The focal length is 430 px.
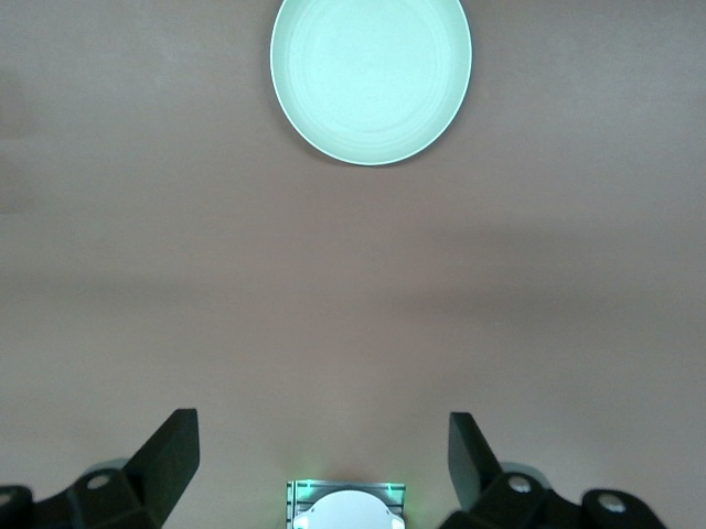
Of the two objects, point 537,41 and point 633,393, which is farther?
point 633,393

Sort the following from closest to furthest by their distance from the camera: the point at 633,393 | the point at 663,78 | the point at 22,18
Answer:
the point at 22,18 < the point at 663,78 < the point at 633,393

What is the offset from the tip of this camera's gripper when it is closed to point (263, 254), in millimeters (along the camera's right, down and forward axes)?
(-113, -76, 408)

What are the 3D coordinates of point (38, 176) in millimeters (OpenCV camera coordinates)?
(-401, -113, 534)

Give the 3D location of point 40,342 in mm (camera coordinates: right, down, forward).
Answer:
(-454, 109, 608)

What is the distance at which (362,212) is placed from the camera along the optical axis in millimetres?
556

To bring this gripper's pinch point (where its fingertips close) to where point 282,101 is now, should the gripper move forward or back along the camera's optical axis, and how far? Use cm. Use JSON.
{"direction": "forward", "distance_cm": 32.5}

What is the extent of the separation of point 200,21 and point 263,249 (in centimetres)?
27.7

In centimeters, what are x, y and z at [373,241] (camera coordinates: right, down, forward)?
(2.3, -3.2, 57.0)

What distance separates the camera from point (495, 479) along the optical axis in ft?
0.357

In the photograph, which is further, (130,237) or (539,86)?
(130,237)

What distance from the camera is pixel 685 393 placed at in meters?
0.657

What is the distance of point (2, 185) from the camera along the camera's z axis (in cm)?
53.7

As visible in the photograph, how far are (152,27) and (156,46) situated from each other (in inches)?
0.81

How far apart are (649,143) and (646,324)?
260 millimetres

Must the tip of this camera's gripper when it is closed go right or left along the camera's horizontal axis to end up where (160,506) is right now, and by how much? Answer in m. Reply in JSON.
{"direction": "left", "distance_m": 0.045}

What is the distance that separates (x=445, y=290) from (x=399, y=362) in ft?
0.419

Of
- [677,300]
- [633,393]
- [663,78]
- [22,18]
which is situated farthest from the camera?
[633,393]

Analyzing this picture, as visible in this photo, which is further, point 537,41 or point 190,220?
point 190,220

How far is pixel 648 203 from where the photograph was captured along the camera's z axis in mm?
559

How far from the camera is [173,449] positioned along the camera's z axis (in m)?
0.129

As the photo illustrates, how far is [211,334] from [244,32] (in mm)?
394

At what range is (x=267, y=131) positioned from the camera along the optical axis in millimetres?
521

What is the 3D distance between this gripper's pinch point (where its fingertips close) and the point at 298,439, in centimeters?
55.6

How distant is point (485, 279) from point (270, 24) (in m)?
0.418

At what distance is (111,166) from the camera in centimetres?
53.1

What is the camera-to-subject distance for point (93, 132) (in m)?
0.518
